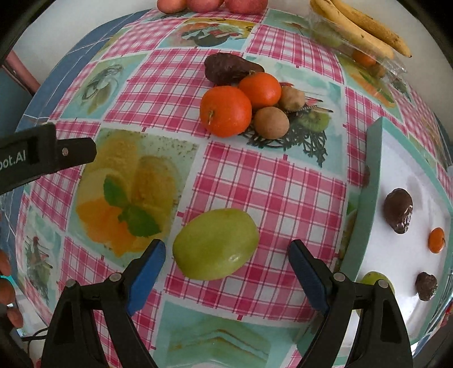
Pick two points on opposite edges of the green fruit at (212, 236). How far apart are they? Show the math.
True span ≈ 3.7 cm
Edges: (199, 215), (233, 272)
Span in the image = √((233 - 199)² + (272 - 215)²) = 66 px
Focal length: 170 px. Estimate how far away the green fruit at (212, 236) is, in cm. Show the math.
Distance = focal length × true span / span in the image = 170 × 3.7 / 66 = 9.5 cm
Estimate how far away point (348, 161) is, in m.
0.130
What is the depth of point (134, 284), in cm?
6.5
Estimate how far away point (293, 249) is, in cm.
10.5
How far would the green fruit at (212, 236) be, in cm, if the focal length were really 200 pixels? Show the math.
Distance = focal length × true span / span in the image = 200 × 3.7 / 66 = 11.2 cm
